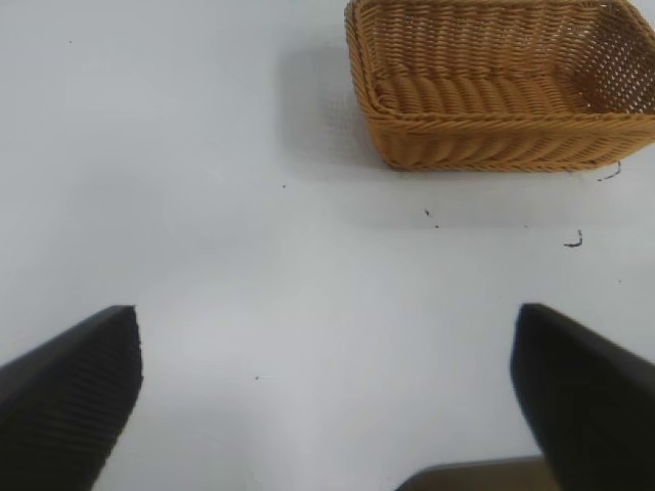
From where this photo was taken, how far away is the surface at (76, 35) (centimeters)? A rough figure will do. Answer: The depth is 49 cm.
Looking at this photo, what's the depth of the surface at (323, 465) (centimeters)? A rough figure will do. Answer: The camera is 28 cm from the surface at (323, 465).
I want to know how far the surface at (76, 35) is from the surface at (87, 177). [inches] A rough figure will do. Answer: It's about 7 in.
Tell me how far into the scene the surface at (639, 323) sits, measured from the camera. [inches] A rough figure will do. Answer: It's 14 in away.
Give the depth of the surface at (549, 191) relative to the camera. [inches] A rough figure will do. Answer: Somewhere near 16 in.
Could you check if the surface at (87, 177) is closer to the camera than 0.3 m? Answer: No.
